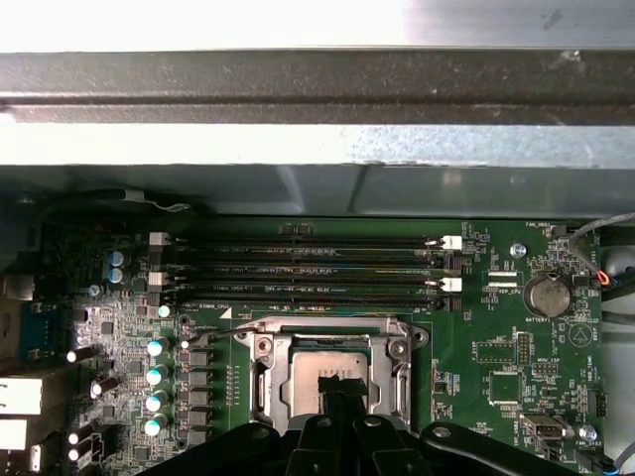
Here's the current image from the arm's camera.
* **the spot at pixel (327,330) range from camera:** 20.7 cm
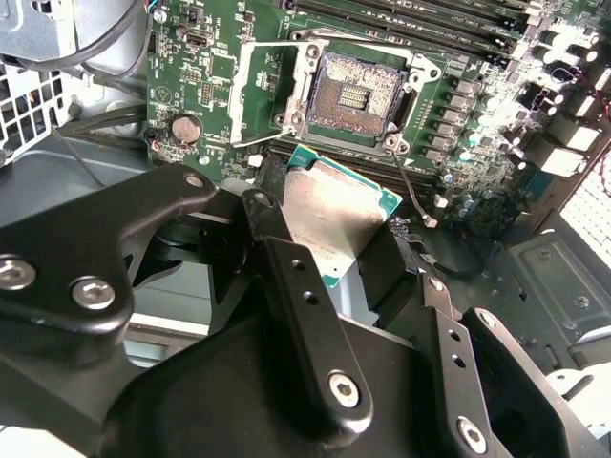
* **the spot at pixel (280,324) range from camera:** 7.5 cm
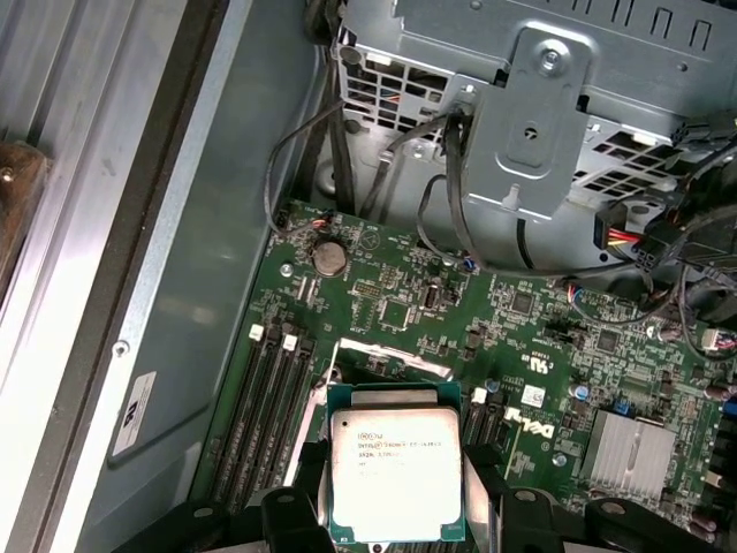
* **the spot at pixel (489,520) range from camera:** 11.2 cm
